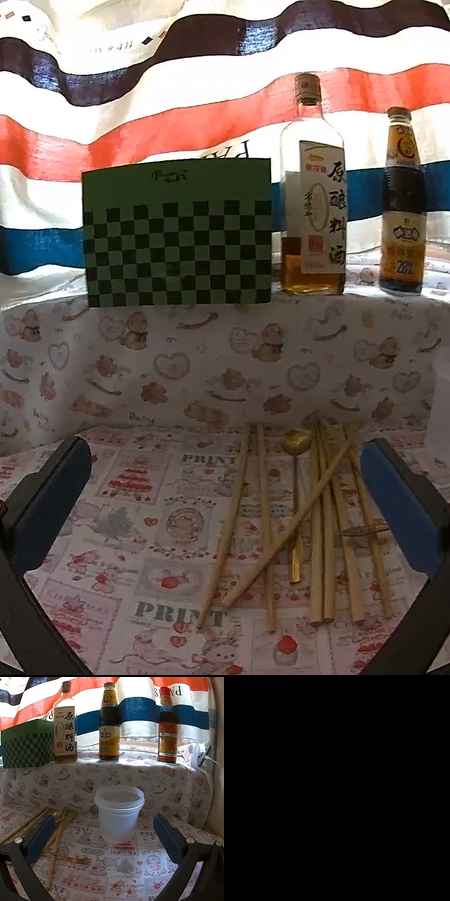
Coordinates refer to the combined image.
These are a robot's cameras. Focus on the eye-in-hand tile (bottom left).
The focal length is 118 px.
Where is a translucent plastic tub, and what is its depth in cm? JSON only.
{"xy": [119, 814], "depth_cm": 19.3}
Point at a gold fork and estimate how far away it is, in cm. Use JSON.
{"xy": [74, 858], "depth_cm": 17.9}
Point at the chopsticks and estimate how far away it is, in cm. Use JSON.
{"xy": [58, 832], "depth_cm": 24.2}
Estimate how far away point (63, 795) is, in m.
0.320
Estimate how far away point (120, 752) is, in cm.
39.1
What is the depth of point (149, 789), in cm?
29.8
